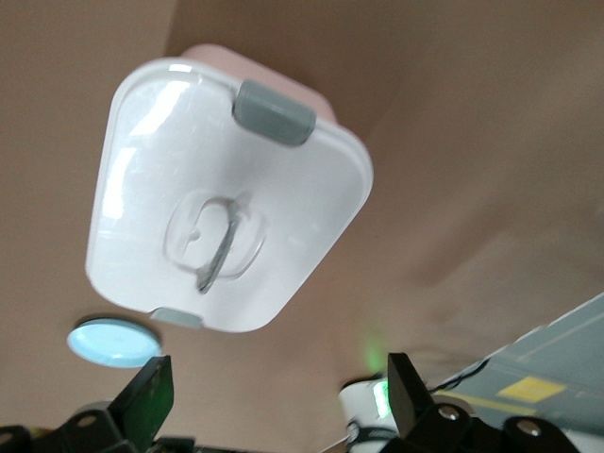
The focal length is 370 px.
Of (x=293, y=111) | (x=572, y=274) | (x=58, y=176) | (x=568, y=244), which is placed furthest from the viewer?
(x=572, y=274)

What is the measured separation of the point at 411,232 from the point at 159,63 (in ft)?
1.480

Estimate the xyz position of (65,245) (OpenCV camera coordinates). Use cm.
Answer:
(-39.2, 2.9, 59.6)

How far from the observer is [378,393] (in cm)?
91.4

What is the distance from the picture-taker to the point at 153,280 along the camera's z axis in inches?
16.77

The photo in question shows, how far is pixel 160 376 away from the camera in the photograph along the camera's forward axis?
137 mm

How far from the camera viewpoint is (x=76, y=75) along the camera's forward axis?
1.349ft

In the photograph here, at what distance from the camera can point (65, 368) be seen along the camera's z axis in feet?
2.907

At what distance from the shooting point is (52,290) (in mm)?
675

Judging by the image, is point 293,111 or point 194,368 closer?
point 293,111

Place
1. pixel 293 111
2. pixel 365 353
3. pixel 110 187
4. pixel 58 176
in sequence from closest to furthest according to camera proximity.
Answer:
pixel 293 111
pixel 110 187
pixel 58 176
pixel 365 353

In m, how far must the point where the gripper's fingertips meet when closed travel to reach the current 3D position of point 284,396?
0.956

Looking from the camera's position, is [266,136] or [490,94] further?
[490,94]

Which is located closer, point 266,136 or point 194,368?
point 266,136

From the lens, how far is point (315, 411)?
3.607ft

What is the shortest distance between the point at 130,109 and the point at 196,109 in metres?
0.050

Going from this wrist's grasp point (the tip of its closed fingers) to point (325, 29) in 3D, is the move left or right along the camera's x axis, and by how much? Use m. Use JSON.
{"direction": "right", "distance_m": 0.033}

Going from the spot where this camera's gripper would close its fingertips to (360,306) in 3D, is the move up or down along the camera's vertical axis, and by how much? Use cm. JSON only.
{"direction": "down", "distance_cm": 9.7}

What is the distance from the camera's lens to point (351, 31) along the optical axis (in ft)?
1.283

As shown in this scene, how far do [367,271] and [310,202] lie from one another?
1.114 ft

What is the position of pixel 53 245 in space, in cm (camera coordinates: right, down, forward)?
(-41.2, 2.9, 59.5)

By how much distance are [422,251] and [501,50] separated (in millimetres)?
325

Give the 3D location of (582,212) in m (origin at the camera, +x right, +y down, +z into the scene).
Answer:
(0.442, -0.024, 0.573)

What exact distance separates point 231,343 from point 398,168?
0.545 metres

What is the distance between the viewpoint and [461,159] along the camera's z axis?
0.507 meters

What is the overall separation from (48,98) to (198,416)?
3.303 ft

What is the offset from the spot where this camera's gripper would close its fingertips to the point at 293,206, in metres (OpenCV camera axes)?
(0.000, -0.081, 0.192)
